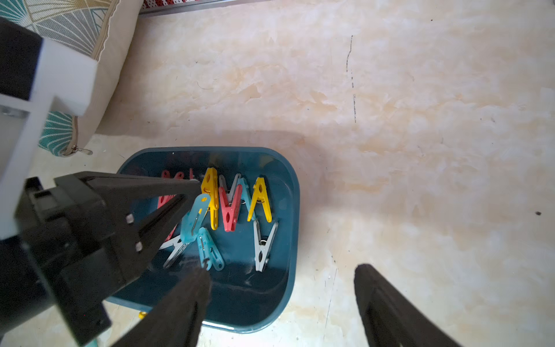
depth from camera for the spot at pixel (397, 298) The spot at pixel (397, 298) sits about 0.069 m away.
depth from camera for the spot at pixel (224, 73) The spot at pixel (224, 73) sits about 0.353 m away.
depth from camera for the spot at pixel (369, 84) The spot at pixel (369, 84) sits about 0.283 m away.
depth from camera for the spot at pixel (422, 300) The spot at pixel (422, 300) sits about 0.201 m away.
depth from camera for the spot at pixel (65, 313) The spot at pixel (65, 313) sits about 0.092 m away.
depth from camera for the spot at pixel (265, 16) The spot at pixel (265, 16) sits about 0.371 m away.
